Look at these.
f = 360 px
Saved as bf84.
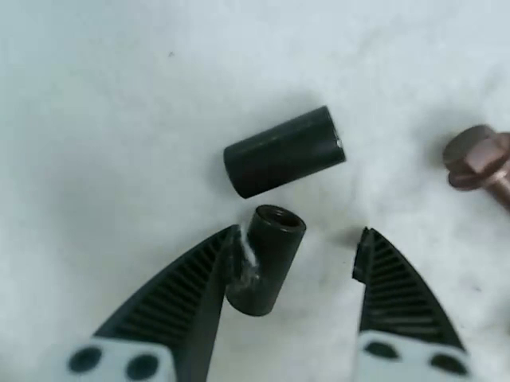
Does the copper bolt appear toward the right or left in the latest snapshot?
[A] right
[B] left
A
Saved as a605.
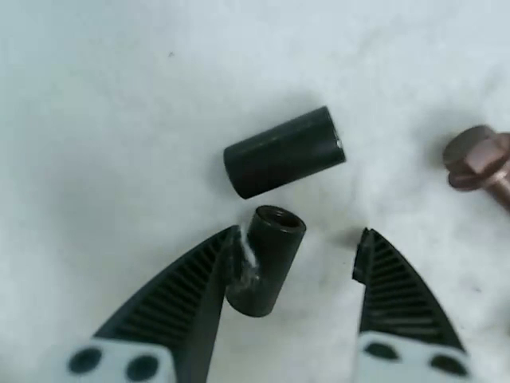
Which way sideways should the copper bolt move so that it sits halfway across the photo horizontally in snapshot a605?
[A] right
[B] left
B
